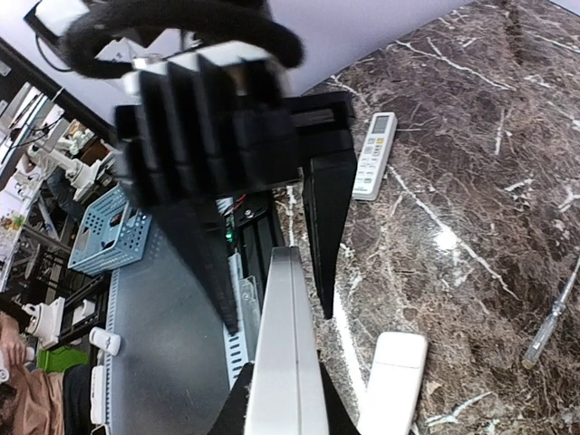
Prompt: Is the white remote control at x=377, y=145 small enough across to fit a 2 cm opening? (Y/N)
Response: N

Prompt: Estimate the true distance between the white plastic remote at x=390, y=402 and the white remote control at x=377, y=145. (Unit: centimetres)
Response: My estimate is 32.9 cm.

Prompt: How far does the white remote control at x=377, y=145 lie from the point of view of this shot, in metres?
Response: I'd say 0.418 m.

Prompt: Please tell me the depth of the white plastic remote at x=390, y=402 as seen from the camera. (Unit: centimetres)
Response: 25.5 cm or so.

